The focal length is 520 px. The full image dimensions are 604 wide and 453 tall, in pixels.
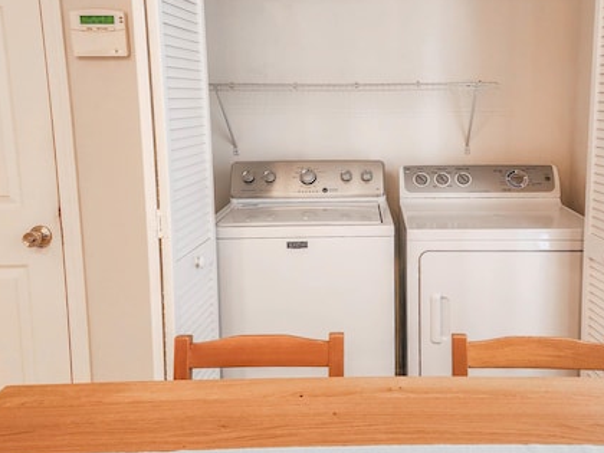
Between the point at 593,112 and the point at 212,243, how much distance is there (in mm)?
1475

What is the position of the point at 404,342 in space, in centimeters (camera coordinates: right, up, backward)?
(51, -57, -254)

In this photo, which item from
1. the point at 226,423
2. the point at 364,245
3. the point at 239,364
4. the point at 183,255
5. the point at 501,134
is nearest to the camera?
the point at 226,423

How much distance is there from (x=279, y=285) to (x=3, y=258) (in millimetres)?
960

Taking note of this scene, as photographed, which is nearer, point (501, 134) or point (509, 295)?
point (509, 295)

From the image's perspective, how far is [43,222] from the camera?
188cm

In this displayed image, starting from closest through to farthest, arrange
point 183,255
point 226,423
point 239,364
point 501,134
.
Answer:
point 226,423 → point 239,364 → point 183,255 → point 501,134

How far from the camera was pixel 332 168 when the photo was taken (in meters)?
2.46

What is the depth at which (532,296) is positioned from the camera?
197cm

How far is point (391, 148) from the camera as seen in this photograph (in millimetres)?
2574

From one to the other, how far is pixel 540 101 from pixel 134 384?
2.23 m

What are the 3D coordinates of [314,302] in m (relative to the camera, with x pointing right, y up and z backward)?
(0.05, -0.30, -2.08)

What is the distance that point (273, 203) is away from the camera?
2.45m

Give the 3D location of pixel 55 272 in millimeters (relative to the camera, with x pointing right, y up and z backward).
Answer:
(-846, -153, -1904)

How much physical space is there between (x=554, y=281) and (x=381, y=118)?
1134 mm

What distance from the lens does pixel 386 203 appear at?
2.41 meters

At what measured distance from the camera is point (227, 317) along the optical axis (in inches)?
84.1

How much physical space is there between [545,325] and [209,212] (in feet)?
4.54

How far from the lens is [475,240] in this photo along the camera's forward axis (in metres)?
1.96

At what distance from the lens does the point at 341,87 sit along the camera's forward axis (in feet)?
8.30

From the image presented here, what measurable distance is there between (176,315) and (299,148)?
48.5 inches

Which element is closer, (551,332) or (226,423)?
(226,423)

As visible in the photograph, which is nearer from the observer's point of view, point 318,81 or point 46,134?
point 46,134
